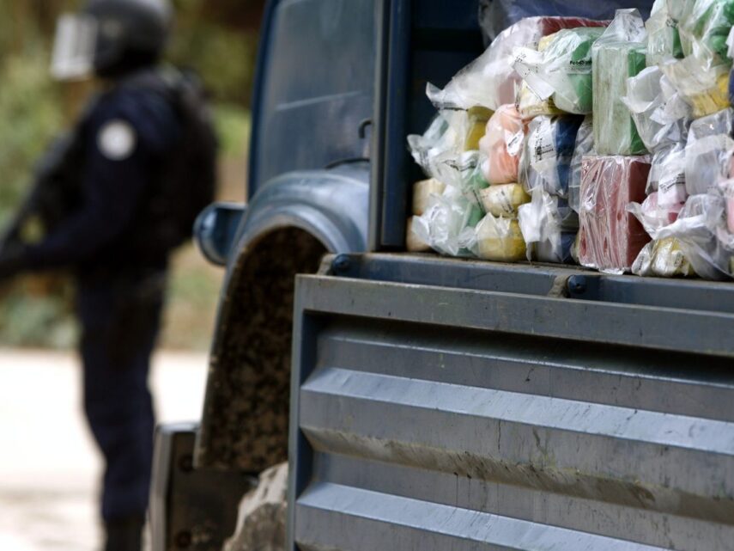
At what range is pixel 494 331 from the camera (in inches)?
212

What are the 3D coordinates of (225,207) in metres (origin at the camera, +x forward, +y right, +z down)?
(8.63, -0.37, -0.18)

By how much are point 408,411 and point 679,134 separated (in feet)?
2.88

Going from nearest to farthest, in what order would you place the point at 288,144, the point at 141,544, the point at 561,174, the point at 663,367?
the point at 663,367, the point at 561,174, the point at 288,144, the point at 141,544

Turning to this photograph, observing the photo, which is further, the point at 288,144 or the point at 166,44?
the point at 166,44

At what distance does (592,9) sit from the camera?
6.40 metres

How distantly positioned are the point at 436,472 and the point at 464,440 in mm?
244

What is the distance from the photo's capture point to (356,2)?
25.1 ft

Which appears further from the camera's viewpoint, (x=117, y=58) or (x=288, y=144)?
(x=117, y=58)

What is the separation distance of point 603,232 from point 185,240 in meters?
7.88

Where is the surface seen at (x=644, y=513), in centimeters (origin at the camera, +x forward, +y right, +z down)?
(485, 41, 35)

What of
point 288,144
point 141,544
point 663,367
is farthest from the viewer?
point 141,544

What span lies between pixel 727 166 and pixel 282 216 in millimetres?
2444

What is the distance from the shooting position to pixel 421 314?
570 cm

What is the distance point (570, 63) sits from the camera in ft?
18.3

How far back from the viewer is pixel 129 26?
1350 cm

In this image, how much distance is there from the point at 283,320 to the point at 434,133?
1695 mm

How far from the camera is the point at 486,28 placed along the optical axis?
665cm

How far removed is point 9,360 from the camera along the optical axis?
27.6 m

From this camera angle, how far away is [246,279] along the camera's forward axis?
25.5 ft

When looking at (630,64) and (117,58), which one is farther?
(117,58)

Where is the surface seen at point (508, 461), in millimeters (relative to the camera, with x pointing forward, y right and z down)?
(5302, 227, 298)

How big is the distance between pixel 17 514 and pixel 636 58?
10086 mm
